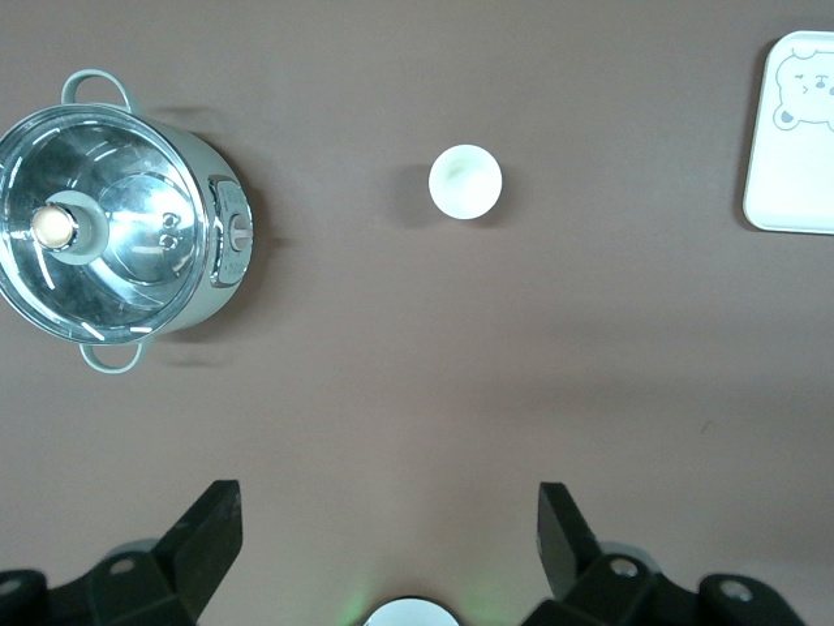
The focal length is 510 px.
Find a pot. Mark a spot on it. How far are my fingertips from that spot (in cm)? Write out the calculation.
Where the fingertips would meet: at (389, 509), depth ≈ 16.4 cm
Pot: at (125, 215), depth ≈ 58.7 cm
Forward = object depth − fingertip depth = 58.7 − 16.4 = 42.3 cm
Right of the fingertips ≈ -33.6 cm
Down from the fingertips ≈ -18.3 cm
Straight-line distance = √(forward² + right² + down²) = √(42.3² + (-33.6)² + (-18.3)²) = 57.0 cm
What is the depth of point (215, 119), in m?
0.61
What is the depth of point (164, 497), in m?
0.69
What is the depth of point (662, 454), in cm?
65.6
